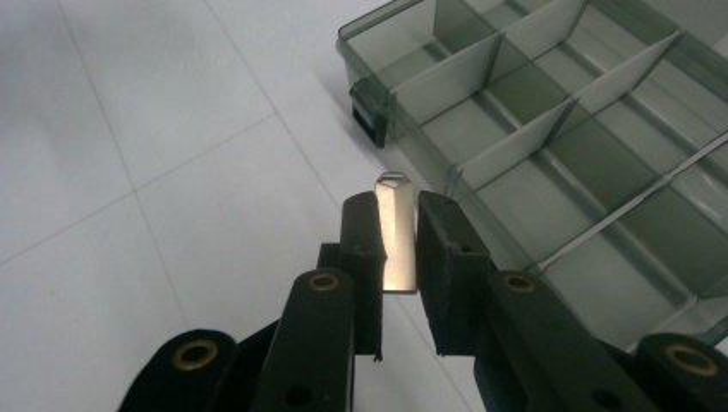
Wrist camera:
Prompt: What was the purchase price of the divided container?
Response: The photo cannot show this

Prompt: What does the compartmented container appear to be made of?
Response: Transparent plastic

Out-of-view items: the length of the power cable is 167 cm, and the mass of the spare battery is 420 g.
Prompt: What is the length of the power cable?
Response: The power cable is 167 cm long.

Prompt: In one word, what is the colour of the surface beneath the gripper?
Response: White

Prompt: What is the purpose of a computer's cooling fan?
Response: A cooling fan moves air through the computer to carry heat away from its components.

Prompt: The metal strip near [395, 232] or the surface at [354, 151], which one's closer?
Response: metal strip near [395, 232]

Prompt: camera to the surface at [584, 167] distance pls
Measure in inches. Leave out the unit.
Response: 7.0

